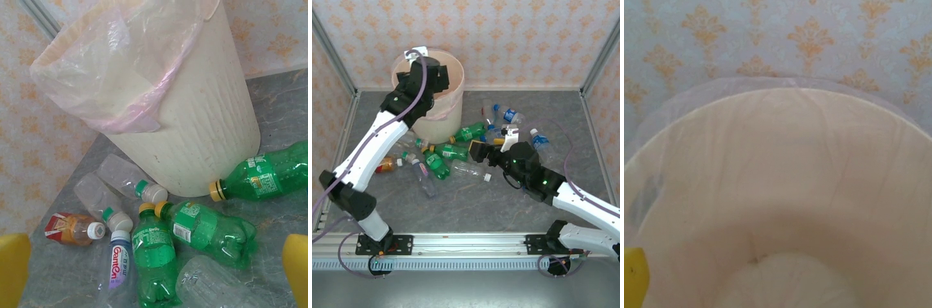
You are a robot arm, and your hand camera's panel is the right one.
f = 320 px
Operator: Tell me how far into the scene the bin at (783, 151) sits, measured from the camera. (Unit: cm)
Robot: About 35.4 centimetres.
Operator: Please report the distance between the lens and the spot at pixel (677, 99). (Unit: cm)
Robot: Around 27.2 centimetres.
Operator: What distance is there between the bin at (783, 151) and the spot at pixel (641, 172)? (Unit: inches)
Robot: approx 6.1 inches
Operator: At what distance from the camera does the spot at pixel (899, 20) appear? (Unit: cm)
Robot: Estimated at 36.2 centimetres.
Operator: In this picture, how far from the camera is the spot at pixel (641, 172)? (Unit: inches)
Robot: Estimated at 9.7 inches.
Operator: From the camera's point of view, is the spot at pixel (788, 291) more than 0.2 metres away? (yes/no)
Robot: yes
